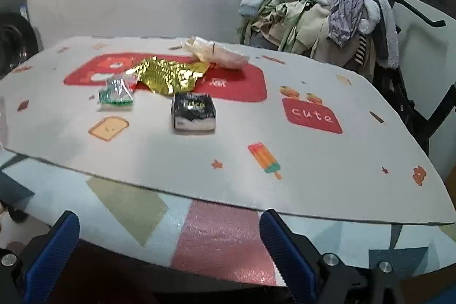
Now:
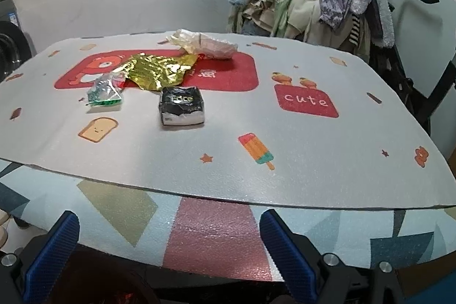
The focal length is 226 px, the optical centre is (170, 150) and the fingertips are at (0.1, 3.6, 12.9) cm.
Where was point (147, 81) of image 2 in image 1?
[159, 85]
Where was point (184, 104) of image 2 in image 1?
[196, 110]
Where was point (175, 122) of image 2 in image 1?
[187, 126]
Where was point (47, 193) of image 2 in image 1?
[53, 188]
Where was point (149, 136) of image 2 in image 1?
[160, 139]
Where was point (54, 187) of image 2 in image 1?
[61, 182]
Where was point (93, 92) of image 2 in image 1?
[105, 91]
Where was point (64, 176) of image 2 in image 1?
[72, 172]
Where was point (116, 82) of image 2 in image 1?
[128, 83]
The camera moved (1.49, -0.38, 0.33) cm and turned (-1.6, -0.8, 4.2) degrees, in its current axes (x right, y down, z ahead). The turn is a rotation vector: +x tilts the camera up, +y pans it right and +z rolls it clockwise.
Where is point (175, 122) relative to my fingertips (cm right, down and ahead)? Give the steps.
Same point in image 1: (187, 126)
Lens distortion: small
Corrected for the turn = (187, 126) rotated by (1.6, 0.8, -4.2) degrees = (188, 118)
Shift in x = 188 - 175 = 13 px
Pixels from centre = 188 - 170 = 18 px
Depth = (focal length * move right - pixels from centre * move ahead) / shift = (226 * 1.49 - 18 * 0.33) / 13 = (336.74 - 5.94) / 13 = 330.8 / 13 = 25.4 cm
Right of the camera = (x - centre x) * depth / focal length = (175 - 170) * 25.4 / 226 = 0.6 cm
Down from the camera = (y - centre y) * depth / focal length = (122 - 150) * 25.4 / 226 = -3.1 cm
From the fingertips = (right, down, depth) - fingertips = (0.6, -3.1, 25.4) - (0.1, 3.6, 12.9) = (0.5, -6.7, 12.5) cm
If I closed now, would that point be between the fingertips? no
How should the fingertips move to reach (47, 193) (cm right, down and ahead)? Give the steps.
Same point in image 1: (53, 188)
Lens distortion: too large to triangulate
Depth ~ 20.7 cm
Right of the camera ~ -12.8 cm
Down from the camera ~ 4.5 cm
From the fingertips = (right, down, depth) - fingertips = (-12.8, 4.5, 20.7) - (0.1, 3.6, 12.9) = (-12.9, 0.9, 7.8) cm
If I closed now, would that point be between the fingertips? no
